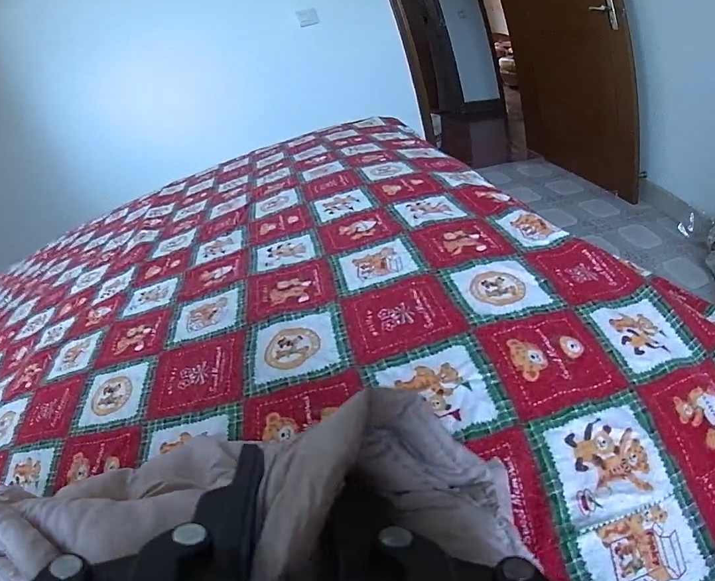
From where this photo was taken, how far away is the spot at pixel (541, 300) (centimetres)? ~32.6 cm
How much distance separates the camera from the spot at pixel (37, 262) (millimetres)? ~958 mm
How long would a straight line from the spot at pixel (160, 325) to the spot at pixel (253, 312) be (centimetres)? ~12.2 cm
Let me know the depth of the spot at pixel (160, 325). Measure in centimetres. ~42.4 cm
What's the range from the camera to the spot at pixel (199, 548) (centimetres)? ~6.0 cm
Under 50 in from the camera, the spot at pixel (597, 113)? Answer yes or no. No
